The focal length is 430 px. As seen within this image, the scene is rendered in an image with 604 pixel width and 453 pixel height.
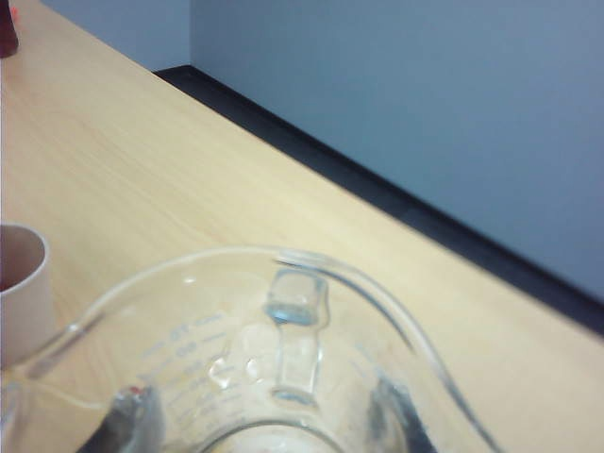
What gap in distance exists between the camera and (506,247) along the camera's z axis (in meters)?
1.610

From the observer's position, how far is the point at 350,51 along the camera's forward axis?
176.6 centimetres

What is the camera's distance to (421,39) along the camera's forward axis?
5.019 feet

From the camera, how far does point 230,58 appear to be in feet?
7.605

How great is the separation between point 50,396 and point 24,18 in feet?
2.732

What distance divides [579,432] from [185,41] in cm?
262.4

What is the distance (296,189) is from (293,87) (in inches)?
64.58

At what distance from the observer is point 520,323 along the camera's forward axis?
17.51 inches

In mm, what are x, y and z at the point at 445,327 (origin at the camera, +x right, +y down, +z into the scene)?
(137, 101, 425)

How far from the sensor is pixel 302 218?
52.0 cm

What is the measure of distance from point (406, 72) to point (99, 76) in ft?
3.957

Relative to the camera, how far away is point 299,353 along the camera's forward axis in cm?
38.3

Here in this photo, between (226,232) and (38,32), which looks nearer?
(226,232)

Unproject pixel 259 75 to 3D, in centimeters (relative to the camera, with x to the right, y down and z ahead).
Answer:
(-24.9, -77.4, 221.7)

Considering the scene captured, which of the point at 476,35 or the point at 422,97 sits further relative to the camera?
the point at 422,97

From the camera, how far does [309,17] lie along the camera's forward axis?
184.8 cm

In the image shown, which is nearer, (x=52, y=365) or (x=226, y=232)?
(x=52, y=365)
